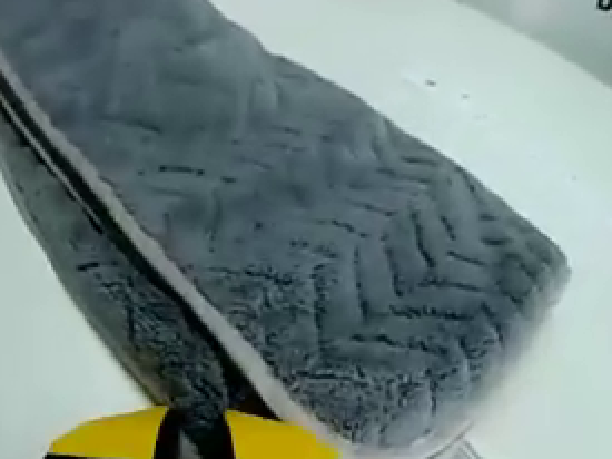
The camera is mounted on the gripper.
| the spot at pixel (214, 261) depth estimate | 0.142 metres |
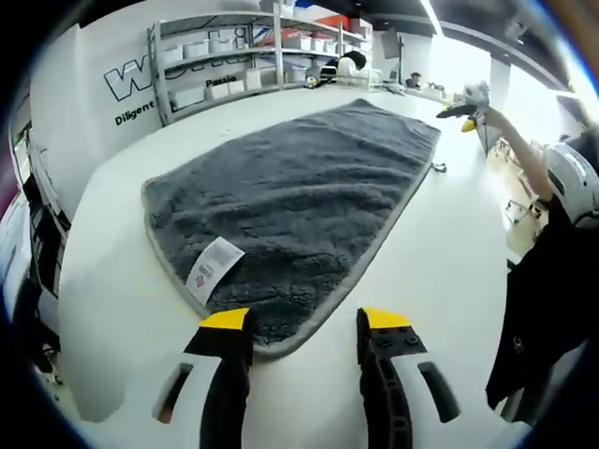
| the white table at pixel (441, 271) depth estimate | 0.137 metres |
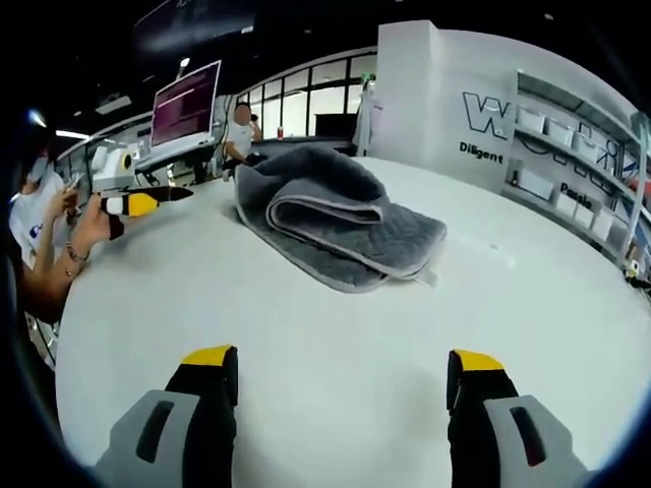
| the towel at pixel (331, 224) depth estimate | 0.253 metres |
